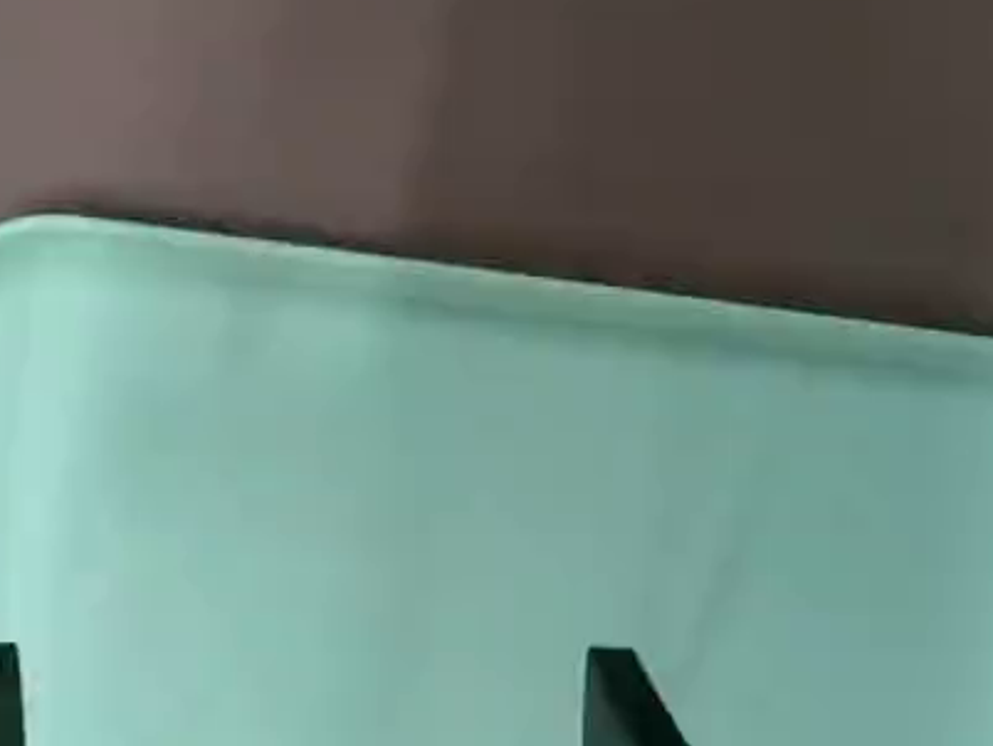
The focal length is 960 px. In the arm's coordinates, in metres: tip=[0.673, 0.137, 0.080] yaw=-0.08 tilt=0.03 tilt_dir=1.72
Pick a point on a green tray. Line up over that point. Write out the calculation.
Green tray: pixel (552, 537)
Spot straight below the gripper: (333, 526)
Gap right in the image ~ 0.053 m
Gap up in the image ~ -0.002 m
Image right, in the arm's axes = (cos(yaw), sin(yaw)) = (cos(-0.08), sin(-0.08)) = (0.997, -0.080)
Image up, in the arm's axes = (-sin(yaw), cos(yaw)) = (0.080, 0.997)
Move = gap right * image right + gap up * image up = 0.053 * (0.997, -0.080) + (-0.002) * (0.080, 0.997) = (0.053, -0.006) m
Target = tip + move = (0.673, 0.137) + (0.053, -0.006) = (0.726, 0.131) m
Length of the move = sqrt(0.053**2 + (-0.006)**2) = 0.053 m
Lined up before moving (within 0.02 m)? 0.053 >= 0.02, so no
